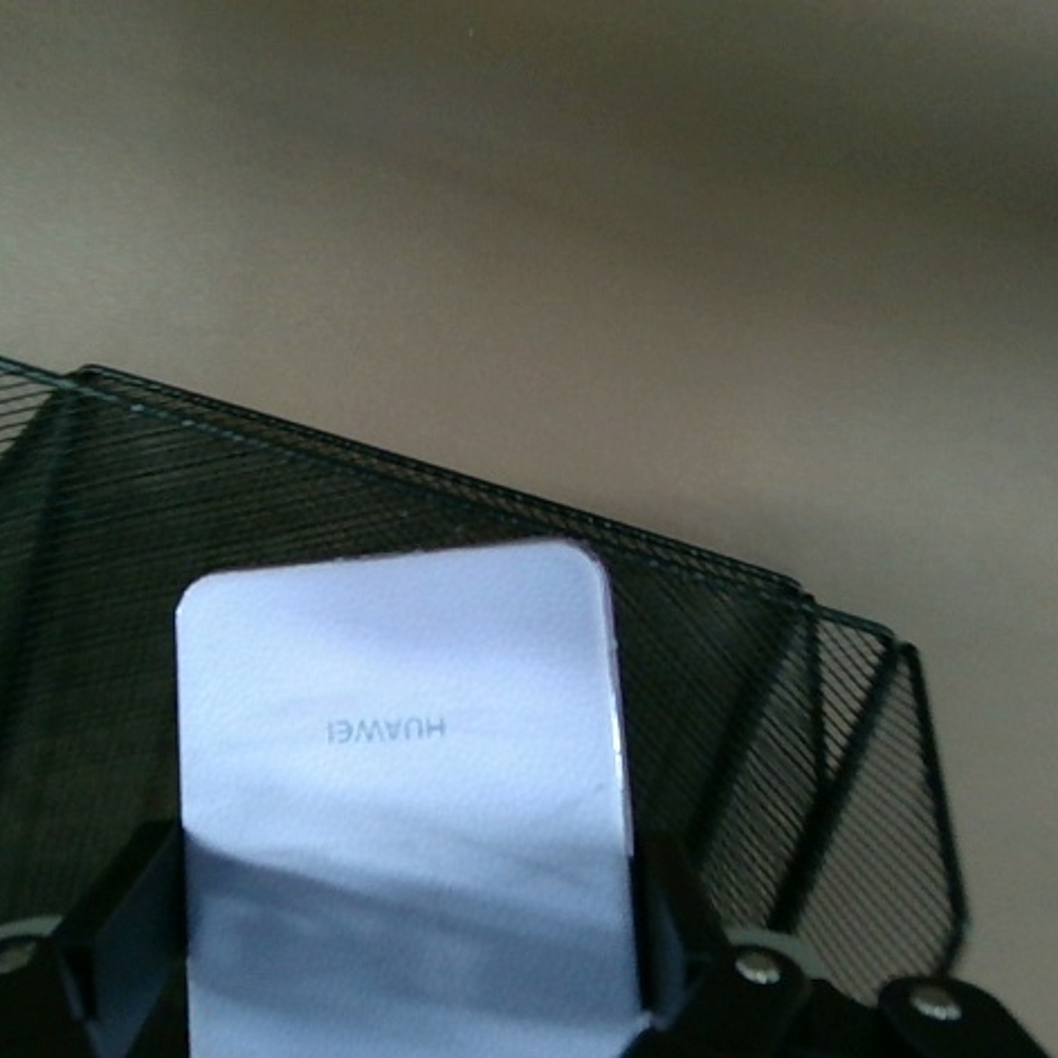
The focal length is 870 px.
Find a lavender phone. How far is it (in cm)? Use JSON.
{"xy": [398, 787], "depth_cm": 13.8}
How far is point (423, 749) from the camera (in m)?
0.139
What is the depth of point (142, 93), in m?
0.258
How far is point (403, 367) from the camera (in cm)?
27.4
